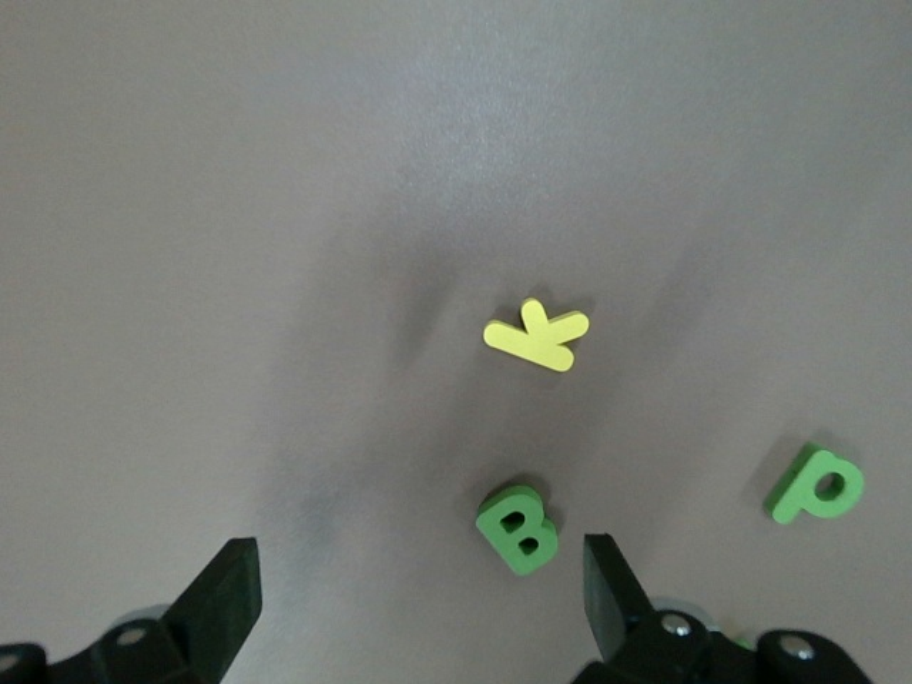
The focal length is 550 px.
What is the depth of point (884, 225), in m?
0.19
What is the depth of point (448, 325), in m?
0.20
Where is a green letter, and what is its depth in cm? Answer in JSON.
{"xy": [510, 520], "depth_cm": 21.5}
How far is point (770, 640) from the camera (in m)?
0.10
